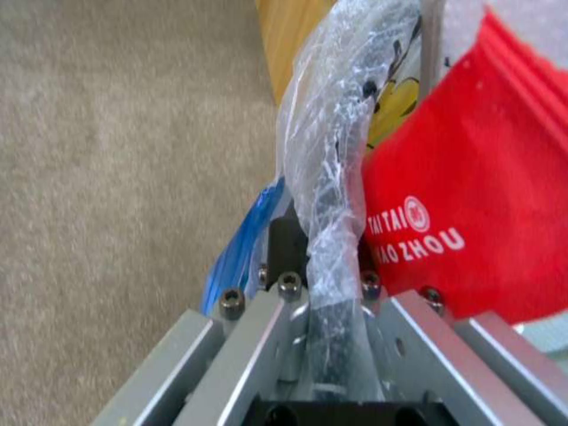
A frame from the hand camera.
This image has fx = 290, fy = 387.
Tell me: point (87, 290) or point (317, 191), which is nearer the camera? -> I'd say point (317, 191).
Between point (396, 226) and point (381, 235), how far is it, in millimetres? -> 8 millimetres or so.
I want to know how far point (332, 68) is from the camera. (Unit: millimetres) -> About 119 millimetres.
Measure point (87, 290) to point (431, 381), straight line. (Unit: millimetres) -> Roughly 453 millimetres in a straight line.
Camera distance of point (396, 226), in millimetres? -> The depth is 102 millimetres.
